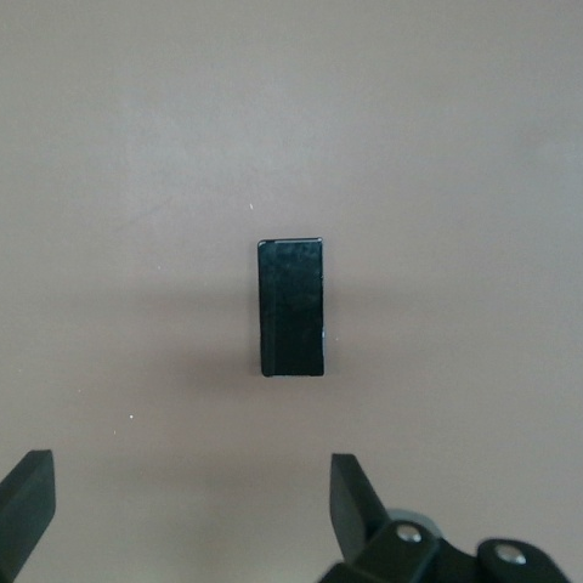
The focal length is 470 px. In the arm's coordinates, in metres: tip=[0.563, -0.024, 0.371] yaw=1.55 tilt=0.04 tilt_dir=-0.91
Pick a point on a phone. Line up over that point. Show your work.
Phone: pixel (290, 309)
Going straight down, the gripper lands at: (224, 299)
Error right in the image ≈ 0.074 m
Error up in the image ≈ -0.011 m
Image right, in the arm's axes = (cos(yaw), sin(yaw)) = (cos(1.55), sin(1.55)) = (0.021, 1.000)
Image up, in the arm's axes = (-sin(yaw), cos(yaw)) = (-1.000, 0.021)
Move = error right × image right + error up × image up = 0.074 × (0.021, 1.000) + (-0.011) × (-1.000, 0.021) = (0.013, 0.074) m
Goal = tip + move = (0.563, -0.024) + (0.013, 0.074) = (0.576, 0.050) m
Length of the move = √(0.013² + 0.074²) = 0.075 m
Lined up before moving (within 0.02 m)? 0.075 ≥ 0.02, so no
